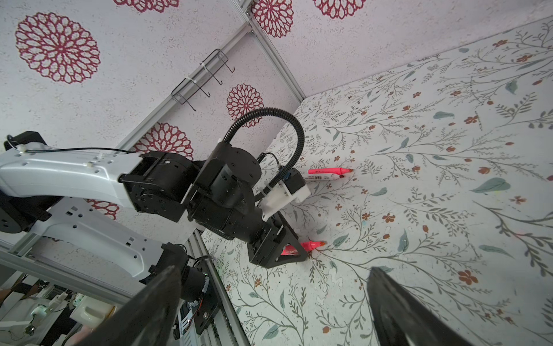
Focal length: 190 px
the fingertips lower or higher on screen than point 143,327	higher
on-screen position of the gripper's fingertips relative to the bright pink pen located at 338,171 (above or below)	below
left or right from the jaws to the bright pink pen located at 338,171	right
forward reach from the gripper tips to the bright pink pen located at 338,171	31.0 cm
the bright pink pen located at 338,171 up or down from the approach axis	down
